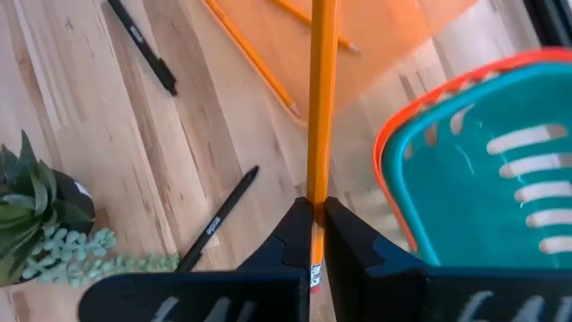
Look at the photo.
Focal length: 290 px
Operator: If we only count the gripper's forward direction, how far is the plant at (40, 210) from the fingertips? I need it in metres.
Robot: 0.094
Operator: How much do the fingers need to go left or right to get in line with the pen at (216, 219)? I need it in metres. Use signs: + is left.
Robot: 0.083
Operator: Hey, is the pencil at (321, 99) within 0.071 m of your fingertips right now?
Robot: Yes.
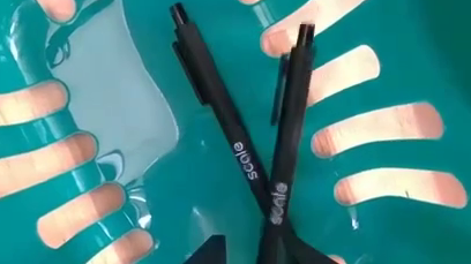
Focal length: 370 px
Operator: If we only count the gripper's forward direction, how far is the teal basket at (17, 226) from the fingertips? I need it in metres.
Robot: 0.023
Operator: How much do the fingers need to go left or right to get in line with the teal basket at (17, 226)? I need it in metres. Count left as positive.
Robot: 0.083
